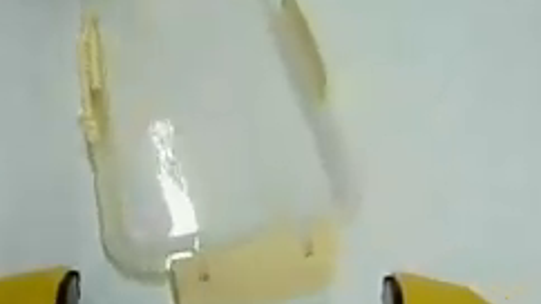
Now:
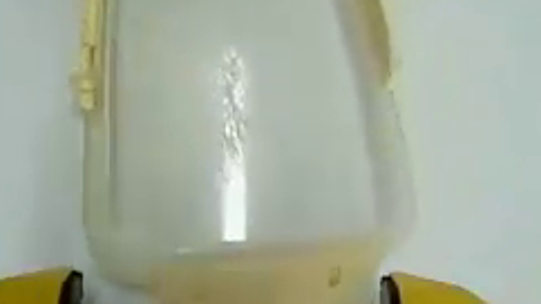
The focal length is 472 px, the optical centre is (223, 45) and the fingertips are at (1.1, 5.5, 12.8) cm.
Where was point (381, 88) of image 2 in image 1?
[320, 107]
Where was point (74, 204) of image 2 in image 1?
[92, 221]
